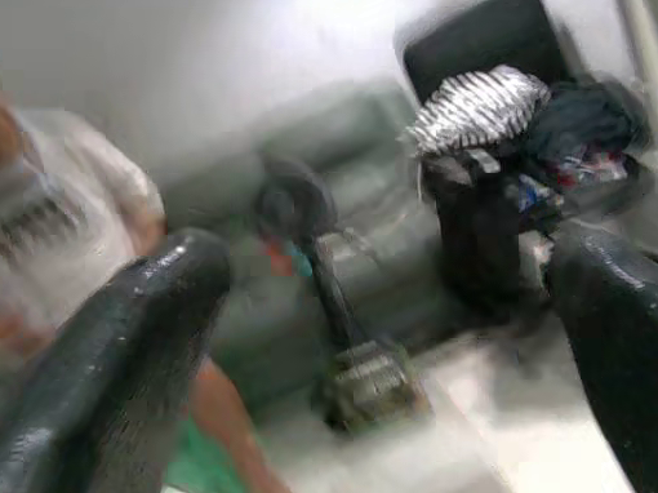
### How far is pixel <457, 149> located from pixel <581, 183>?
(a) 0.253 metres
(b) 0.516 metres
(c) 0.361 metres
a

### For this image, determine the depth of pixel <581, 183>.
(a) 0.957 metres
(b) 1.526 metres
a

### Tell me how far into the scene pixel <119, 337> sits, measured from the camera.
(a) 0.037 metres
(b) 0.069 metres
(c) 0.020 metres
b

